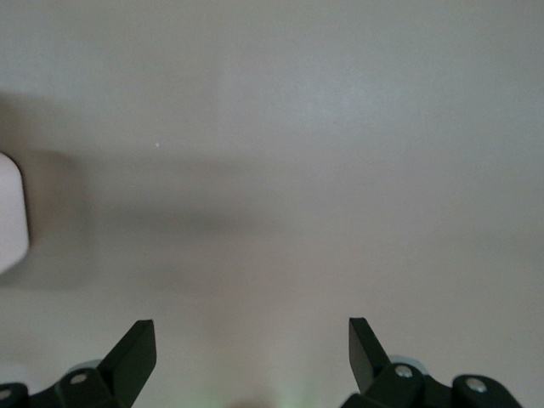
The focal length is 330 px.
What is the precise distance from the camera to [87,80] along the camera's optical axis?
0.512m

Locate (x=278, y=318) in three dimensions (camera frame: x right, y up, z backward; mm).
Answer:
(8, -212, -616)

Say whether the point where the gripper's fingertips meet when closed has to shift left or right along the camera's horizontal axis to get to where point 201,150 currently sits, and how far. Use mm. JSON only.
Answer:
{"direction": "left", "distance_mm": 107}

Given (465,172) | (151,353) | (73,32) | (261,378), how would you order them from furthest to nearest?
(261,378), (465,172), (73,32), (151,353)

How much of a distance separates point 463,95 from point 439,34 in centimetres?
10.2

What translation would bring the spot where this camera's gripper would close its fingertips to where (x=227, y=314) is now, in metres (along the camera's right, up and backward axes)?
(-0.076, -0.143, -0.449)

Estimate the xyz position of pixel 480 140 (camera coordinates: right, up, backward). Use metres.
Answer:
(0.341, 0.107, -0.538)

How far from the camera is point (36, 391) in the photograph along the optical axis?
2.134 ft

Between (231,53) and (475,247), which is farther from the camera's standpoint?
(475,247)

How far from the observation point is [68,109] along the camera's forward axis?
0.522 m

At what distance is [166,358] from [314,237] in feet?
1.231

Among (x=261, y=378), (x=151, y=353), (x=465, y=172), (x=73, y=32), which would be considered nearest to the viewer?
(x=151, y=353)

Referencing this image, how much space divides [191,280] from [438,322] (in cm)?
47.0

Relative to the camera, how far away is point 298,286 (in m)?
0.600

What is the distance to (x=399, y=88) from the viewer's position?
1.700 ft

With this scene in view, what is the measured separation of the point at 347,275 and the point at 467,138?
1.009ft

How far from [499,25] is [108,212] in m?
0.694

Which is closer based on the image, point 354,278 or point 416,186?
point 416,186

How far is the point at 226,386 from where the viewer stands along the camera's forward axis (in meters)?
0.652

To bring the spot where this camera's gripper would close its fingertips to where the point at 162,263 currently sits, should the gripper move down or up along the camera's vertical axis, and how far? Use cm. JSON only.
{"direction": "down", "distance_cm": 4.5}

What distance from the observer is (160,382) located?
649mm

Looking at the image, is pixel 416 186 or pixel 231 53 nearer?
pixel 231 53

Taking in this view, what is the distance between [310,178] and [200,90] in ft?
0.745

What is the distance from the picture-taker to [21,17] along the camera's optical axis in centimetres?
49.0

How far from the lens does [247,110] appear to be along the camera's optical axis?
0.525 metres

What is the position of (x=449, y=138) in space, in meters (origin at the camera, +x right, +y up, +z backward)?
(0.288, 0.111, -0.537)

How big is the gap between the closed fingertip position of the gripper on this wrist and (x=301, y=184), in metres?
0.406
